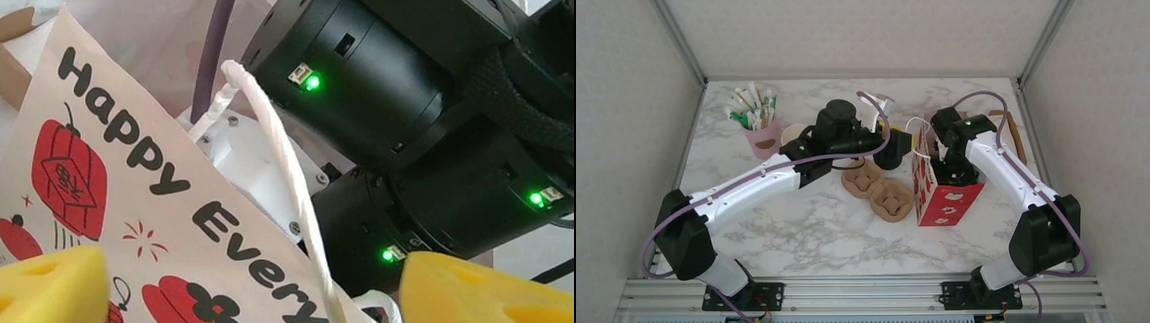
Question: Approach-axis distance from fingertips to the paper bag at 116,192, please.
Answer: roughly 7.7 cm

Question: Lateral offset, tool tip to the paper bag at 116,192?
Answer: 5.7 cm to the left

